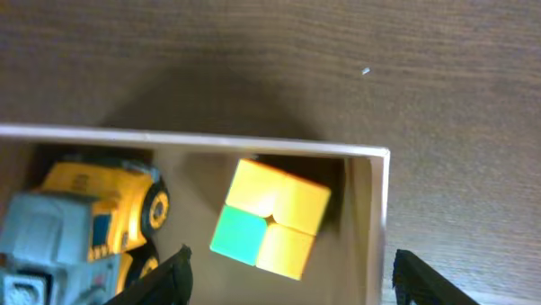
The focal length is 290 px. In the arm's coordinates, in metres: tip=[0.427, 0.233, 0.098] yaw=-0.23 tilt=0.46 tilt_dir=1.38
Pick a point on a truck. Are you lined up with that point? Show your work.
Truck: pixel (83, 223)
Spot straight below the gripper: (287, 233)
Gap right in the picture ≈ -0.095 m
Gap up in the picture ≈ 0.006 m
Picture right, in the arm's axes = (cos(yaw), sin(yaw)) = (cos(-0.23), sin(-0.23)) = (0.974, -0.228)
Picture up, in the arm's axes = (-sin(yaw), cos(yaw)) = (0.228, 0.974)
Move = gap right × picture right + gap up × picture up = -0.095 × (0.974, -0.228) + 0.006 × (0.228, 0.974) = (-0.091, 0.028) m
New position = tip + move = (0.427, 0.233) + (-0.091, 0.028) = (0.336, 0.261) m
Length of the move = √((-0.091)² + 0.028²) = 0.095 m
Lined up (within 0.02 m)? 0.095 ≥ 0.02, so no
